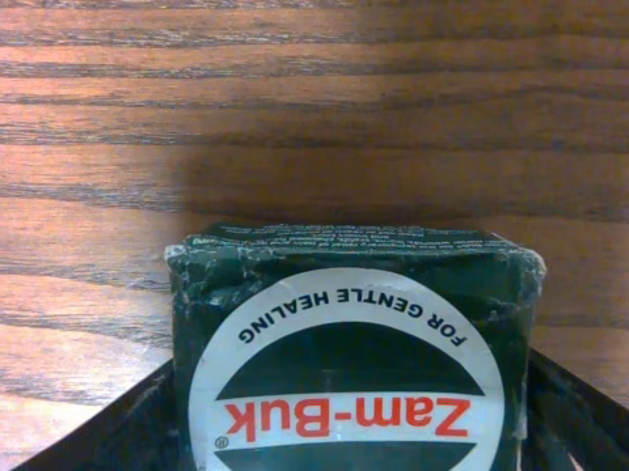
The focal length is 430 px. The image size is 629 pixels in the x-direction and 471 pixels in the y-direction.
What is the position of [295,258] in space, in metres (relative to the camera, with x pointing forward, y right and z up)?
(0.069, -0.003, -0.004)

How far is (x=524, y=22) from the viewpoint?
0.282 ft

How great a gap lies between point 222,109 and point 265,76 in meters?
0.012

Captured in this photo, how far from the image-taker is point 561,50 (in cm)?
8.6

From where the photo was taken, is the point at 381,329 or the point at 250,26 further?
the point at 250,26

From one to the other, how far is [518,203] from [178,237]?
0.075 m

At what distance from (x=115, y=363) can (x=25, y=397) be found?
0.077 ft

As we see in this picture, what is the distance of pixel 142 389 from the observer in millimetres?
80

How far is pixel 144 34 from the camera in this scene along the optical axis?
91 millimetres

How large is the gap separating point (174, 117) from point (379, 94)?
0.144 feet

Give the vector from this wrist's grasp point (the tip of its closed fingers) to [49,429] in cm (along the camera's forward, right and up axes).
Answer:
(0.9, -6.8, -1.2)

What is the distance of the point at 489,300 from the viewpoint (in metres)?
0.068

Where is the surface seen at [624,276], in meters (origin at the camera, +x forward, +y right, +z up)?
(0.092, 0.070, -0.009)

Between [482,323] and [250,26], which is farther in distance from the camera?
[250,26]

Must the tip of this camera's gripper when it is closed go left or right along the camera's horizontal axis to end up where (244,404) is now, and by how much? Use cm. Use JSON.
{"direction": "left", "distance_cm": 1.7}

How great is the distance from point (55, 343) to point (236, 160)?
0.196 ft

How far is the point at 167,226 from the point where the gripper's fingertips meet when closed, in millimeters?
52

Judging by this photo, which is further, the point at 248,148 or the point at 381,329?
the point at 248,148

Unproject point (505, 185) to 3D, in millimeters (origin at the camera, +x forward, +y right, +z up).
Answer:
(91, 42, 11)

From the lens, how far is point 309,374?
7.1 centimetres

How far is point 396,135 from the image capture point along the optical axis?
90 millimetres

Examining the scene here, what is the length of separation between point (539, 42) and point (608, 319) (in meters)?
0.064

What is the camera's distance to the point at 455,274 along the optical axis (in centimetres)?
6.8

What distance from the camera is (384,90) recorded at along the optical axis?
89 mm
